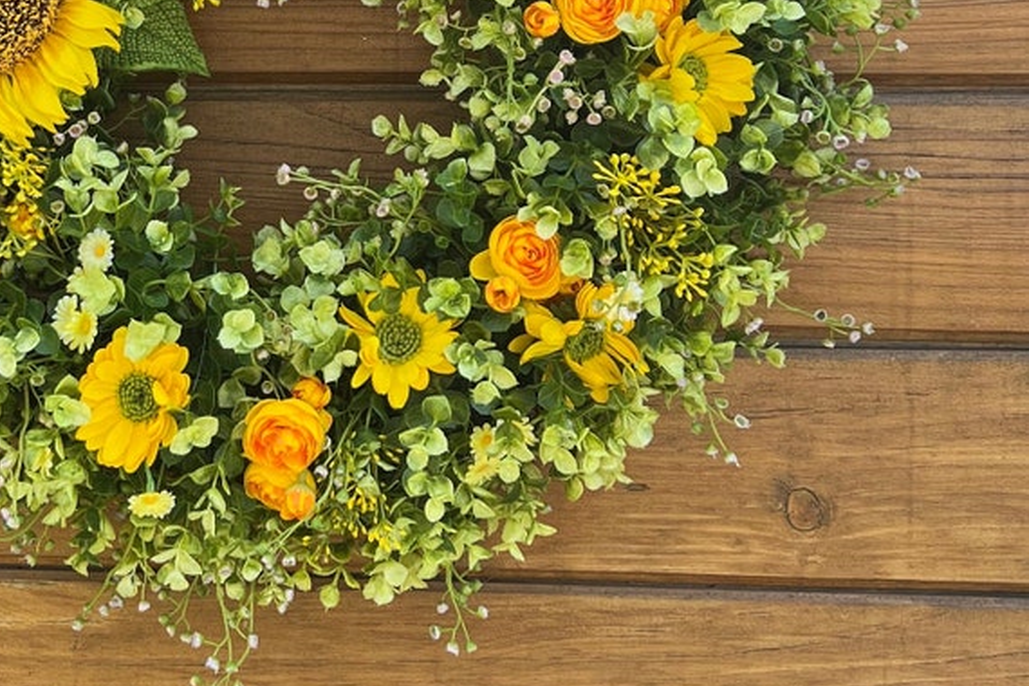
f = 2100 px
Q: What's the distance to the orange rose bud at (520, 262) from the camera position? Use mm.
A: 1058
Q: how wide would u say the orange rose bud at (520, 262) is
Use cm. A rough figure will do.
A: 4
